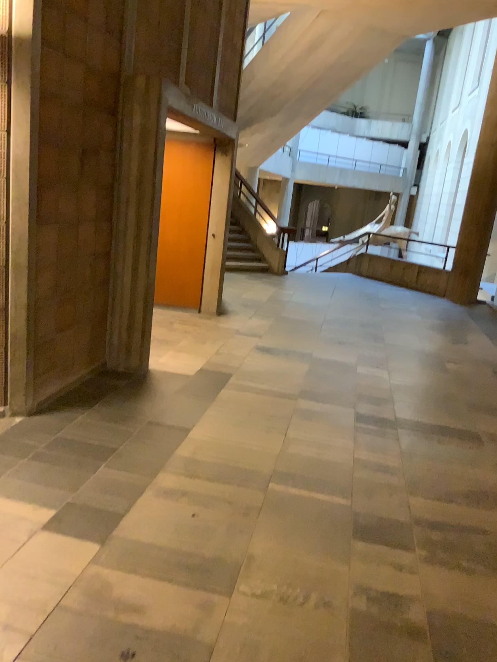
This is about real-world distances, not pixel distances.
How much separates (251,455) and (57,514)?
1.21 m

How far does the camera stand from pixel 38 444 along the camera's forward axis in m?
3.12

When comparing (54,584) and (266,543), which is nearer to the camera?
(54,584)

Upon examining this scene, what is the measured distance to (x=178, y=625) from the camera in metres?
1.99

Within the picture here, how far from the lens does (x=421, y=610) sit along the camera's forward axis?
2211mm

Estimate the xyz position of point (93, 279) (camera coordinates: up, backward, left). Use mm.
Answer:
(340, -4219, 1181)

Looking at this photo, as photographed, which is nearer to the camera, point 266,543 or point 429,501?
point 266,543

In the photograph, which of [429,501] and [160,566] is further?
[429,501]

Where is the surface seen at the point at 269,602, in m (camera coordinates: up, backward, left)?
(-1.09, -2.15, -0.08)

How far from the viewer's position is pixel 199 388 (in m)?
4.33

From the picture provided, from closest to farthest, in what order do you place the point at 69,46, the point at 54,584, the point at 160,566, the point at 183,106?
1. the point at 54,584
2. the point at 160,566
3. the point at 69,46
4. the point at 183,106

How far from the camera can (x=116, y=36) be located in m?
3.91

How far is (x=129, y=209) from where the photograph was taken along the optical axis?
419 centimetres

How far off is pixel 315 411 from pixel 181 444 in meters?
1.21

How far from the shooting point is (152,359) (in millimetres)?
4902

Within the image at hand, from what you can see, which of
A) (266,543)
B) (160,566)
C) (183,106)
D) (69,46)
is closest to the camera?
(160,566)

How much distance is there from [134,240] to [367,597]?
9.85ft

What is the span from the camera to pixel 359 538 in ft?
8.65

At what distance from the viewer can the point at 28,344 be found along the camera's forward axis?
338 centimetres

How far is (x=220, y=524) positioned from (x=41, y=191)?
2187 mm

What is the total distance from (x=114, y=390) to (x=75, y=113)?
75.7 inches

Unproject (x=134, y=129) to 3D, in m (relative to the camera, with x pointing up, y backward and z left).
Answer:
(1.44, -4.09, 0.84)

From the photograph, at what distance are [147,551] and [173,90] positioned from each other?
356cm
